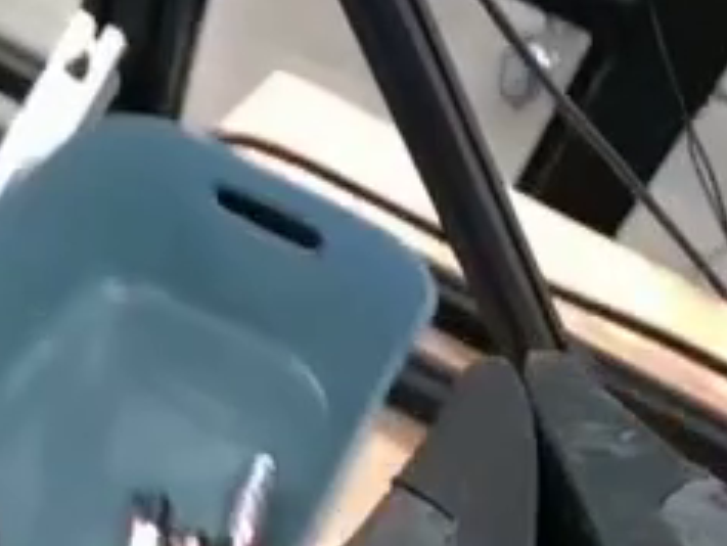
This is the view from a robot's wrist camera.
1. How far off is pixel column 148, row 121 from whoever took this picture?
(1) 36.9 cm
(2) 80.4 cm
1
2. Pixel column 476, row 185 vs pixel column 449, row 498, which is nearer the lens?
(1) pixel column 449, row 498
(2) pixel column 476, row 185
1
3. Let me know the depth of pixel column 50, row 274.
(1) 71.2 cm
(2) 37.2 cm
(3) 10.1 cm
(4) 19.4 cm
2
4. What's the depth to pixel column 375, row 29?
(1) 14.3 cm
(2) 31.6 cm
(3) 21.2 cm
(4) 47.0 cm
2
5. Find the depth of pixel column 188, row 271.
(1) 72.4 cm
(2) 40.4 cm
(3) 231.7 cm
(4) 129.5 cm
2
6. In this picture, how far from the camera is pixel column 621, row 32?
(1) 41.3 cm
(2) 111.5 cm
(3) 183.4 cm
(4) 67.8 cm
4
